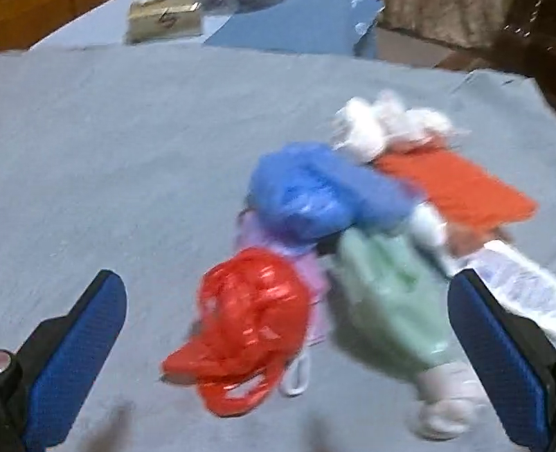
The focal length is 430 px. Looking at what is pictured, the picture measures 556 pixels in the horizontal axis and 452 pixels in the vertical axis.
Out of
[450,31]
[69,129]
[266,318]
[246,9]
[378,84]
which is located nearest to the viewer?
[266,318]

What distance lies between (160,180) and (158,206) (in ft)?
0.109

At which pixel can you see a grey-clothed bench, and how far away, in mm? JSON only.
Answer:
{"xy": [64, 180], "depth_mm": 346}

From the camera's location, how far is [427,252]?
27.9 cm

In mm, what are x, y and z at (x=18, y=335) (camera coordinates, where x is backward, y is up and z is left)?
(-231, -76, 165)

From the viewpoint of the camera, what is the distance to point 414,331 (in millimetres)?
196

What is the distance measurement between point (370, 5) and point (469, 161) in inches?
32.02

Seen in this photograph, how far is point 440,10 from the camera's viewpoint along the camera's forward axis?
1929 mm

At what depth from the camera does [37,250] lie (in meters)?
0.285

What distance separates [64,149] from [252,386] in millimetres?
307

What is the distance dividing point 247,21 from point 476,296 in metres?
0.692

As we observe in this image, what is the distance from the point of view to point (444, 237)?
26.6cm

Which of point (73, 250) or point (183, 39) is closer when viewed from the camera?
point (73, 250)

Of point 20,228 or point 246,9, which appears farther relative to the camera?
point 246,9

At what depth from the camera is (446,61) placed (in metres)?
1.793

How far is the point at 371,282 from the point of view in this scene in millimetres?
214

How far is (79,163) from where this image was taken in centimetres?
36.5

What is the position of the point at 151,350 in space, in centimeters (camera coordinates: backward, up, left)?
(-23.2, -7.4, 7.3)
